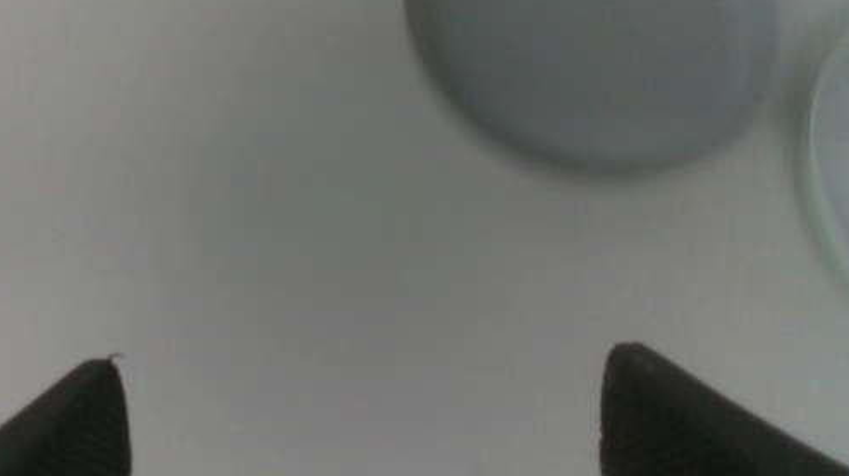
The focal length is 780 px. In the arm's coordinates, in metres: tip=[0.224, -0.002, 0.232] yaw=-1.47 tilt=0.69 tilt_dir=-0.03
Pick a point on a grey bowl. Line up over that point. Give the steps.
Grey bowl: pixel (590, 26)
Where the gripper would land: (303, 447)
Error right in the image: about 0.150 m
Error up in the image: about 0.206 m
Image right, in the arm's axes = (cos(yaw), sin(yaw)) = (cos(-1.47), sin(-1.47)) = (0.101, -0.995)
Image up, in the arm's axes = (-sin(yaw), cos(yaw)) = (0.995, 0.101)
Move = error right * image right + error up * image up = 0.150 * (0.101, -0.995) + 0.206 * (0.995, 0.101) = (0.220, -0.128) m
Goal = tip + move = (0.224, -0.002) + (0.220, -0.128) = (0.444, -0.130) m
Length of the move = sqrt(0.220^2 + (-0.128)^2) = 0.255 m
Lined up before the move (within 0.02 m)? 0.255 >= 0.02, so no
